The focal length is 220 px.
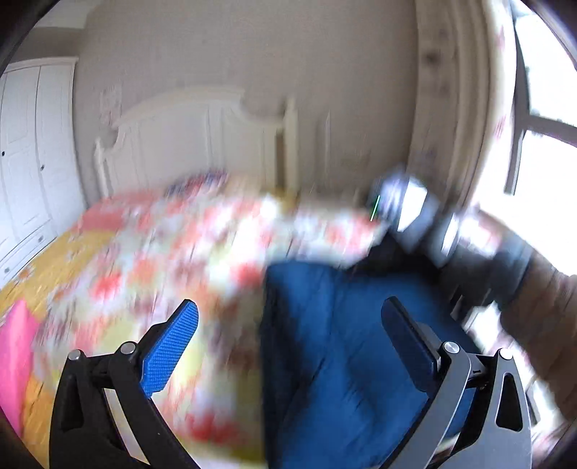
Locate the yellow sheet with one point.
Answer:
[54, 260]

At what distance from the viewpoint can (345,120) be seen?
1141 millimetres

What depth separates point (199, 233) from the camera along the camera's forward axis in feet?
1.43

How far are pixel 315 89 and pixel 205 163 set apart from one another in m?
0.81

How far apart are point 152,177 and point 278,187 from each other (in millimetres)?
912

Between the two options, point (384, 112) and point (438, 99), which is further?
point (384, 112)

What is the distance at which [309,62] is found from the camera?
98.6cm

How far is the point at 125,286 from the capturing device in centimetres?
28.5

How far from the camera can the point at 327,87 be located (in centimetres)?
105.6

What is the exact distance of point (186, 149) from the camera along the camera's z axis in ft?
4.05

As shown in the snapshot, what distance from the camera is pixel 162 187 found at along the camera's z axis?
1.35 m

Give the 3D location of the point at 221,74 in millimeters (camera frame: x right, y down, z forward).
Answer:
(-415, -995, 1029)

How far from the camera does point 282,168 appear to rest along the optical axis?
127.3 cm

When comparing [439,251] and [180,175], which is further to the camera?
[180,175]

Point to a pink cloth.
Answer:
(14,346)

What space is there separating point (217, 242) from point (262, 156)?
94.7 cm

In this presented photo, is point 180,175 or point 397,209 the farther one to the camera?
point 180,175

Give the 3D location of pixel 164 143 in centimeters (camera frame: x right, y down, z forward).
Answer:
(-82.8, -63.2, 120.5)

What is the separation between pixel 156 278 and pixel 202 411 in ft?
0.72

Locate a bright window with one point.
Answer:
(541, 173)
